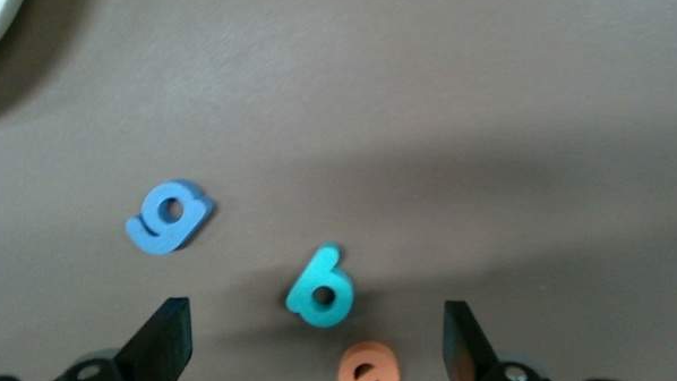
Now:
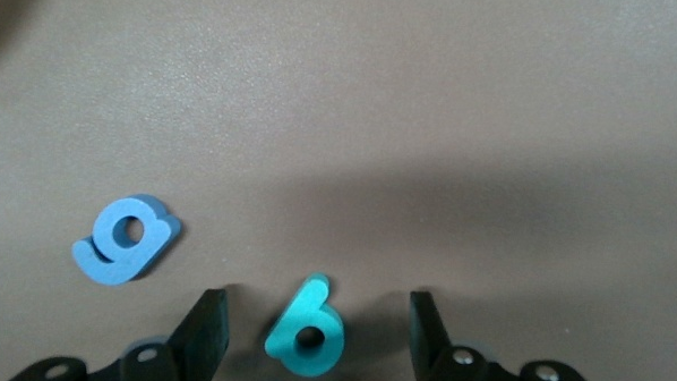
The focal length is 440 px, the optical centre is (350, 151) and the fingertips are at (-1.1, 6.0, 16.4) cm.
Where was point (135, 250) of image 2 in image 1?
[176, 225]
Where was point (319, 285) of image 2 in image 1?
[330, 252]
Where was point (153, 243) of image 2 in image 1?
[191, 219]
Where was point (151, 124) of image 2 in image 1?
[184, 119]
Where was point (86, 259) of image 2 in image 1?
[137, 233]
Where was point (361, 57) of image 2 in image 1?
[362, 55]
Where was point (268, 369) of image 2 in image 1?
[289, 321]
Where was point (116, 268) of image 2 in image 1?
[161, 240]
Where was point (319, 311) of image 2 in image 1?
[330, 274]
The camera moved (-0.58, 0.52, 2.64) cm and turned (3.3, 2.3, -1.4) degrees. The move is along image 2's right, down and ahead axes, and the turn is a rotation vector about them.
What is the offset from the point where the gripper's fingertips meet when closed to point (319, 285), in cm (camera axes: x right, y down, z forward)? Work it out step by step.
Match in image 1: (330, 252)
Lens distortion: small
With the camera's turn undone = (330, 252) rotated by (-3.3, -2.3, 1.4) degrees = (309, 279)
Shift in x = 309 - 319 = -10 px
Pixels from centre = 309 - 350 = -41 px
Depth = (focal length * move right - pixels from centre * move ahead) / shift = (440 * (-0.58) - (-41) * 2.64) / (-10) = (-255.2 - (-108.24)) / (-10) = -146.96 / (-10) = 14.7 cm
Right of the camera = (x - centre x) * depth / focal length = (319 - 350) * 14.7 / 440 = -1.0 cm
Down from the camera = (y - centre y) * depth / focal length = (285 - 151) * 14.7 / 440 = 4.5 cm
Offset = (right, down, depth) - fingertips = (-1.0, 4.5, 14.7) - (-1.1, 6.0, 16.4) = (0.1, -1.5, -1.7) cm
Would the fingertips close on that exact spot? maybe
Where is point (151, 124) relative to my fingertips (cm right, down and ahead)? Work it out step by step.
Match in image 1: (184, 119)
Lens distortion: small
With the camera's turn undone = (184, 119) rotated by (-3.3, -2.3, 1.4) degrees = (165, 140)
Shift in y = 140 - 124 = 16 px
Pixels from centre = 140 - 151 = -11 px
Depth = (focal length * move down - pixels from centre * move ahead) / shift = (440 * 0.52 - (-11) * 2.64) / 16 = (228.8 - (-29.04)) / 16 = 257.84 / 16 = 16.1 cm
Right of the camera = (x - centre x) * depth / focal length = (151 - 350) * 16.1 / 440 = -7.3 cm
Down from the camera = (y - centre y) * depth / focal length = (124 - 151) * 16.1 / 440 = -1.0 cm
Offset = (right, down, depth) - fingertips = (-7.3, -1.0, 16.1) - (-1.1, 6.0, 16.4) = (-6.2, -7.0, -0.3) cm
Would the fingertips close on that exact spot? no
